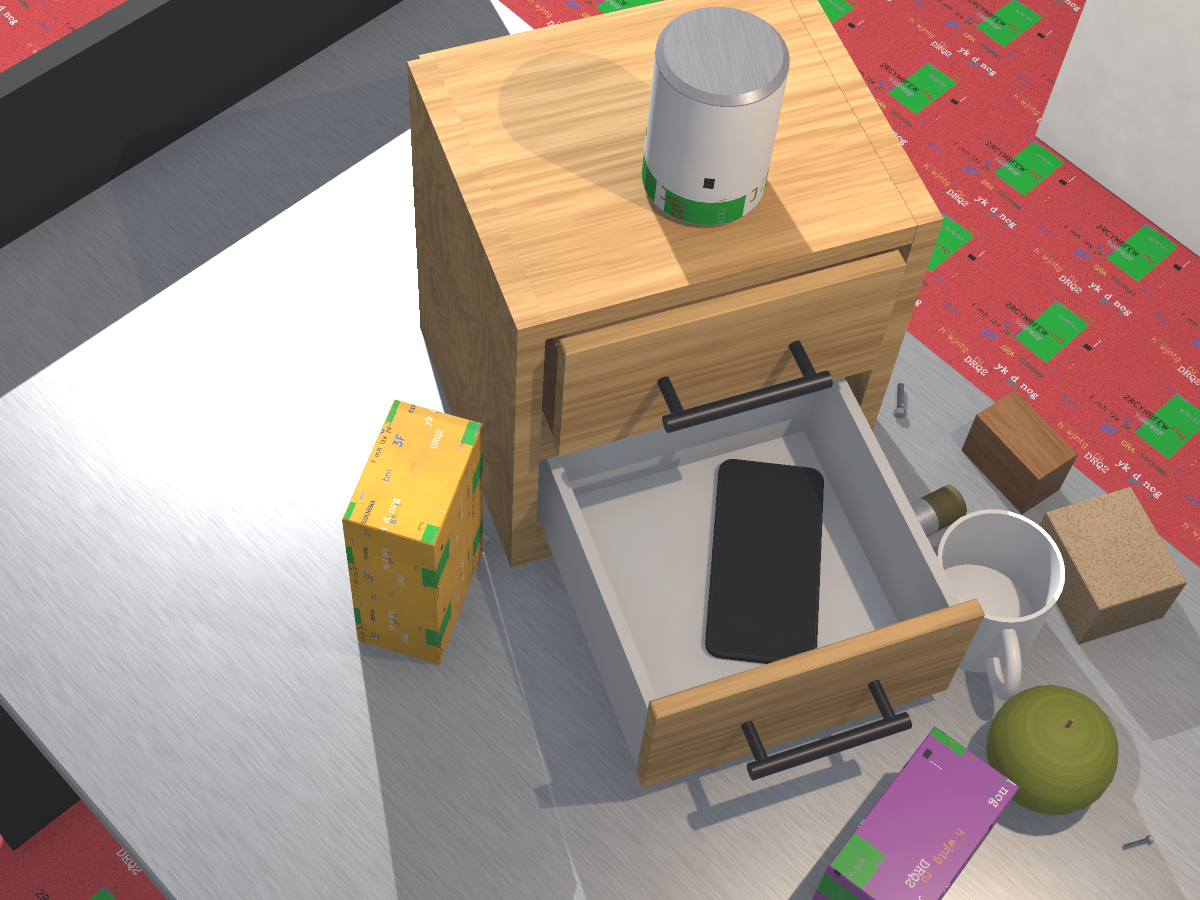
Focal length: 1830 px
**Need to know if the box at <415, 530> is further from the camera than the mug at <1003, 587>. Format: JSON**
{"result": false}

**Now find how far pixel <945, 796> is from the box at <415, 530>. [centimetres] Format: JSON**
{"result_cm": 36}

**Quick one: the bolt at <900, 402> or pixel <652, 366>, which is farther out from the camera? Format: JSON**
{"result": "bolt at <900, 402>"}

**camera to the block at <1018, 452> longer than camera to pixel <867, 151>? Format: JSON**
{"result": true}

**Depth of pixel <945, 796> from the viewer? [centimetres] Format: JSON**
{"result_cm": 112}

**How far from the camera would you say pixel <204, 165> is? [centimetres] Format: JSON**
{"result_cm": 144}

